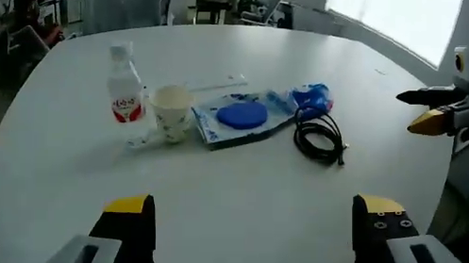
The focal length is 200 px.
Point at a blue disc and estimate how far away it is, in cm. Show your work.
Location: (242, 117)
Opposite edges: (218, 119), (267, 111)
Apparent size = √((267 − 218)² + (119 − 111)²) = 50 px
True size ≈ 10.1 cm
Distance = focal length × true size ÷ apparent size = 200 × 10.1 ÷ 50 = 40.4 cm
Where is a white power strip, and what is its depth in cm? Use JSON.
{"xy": [218, 86], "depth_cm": 48.3}
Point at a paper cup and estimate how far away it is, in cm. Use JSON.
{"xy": [170, 112], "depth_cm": 30.0}
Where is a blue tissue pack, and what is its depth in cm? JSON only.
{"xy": [312, 96], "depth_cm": 47.5}
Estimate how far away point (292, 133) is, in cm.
39.7
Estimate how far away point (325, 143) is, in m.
0.387
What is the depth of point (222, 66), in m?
0.566
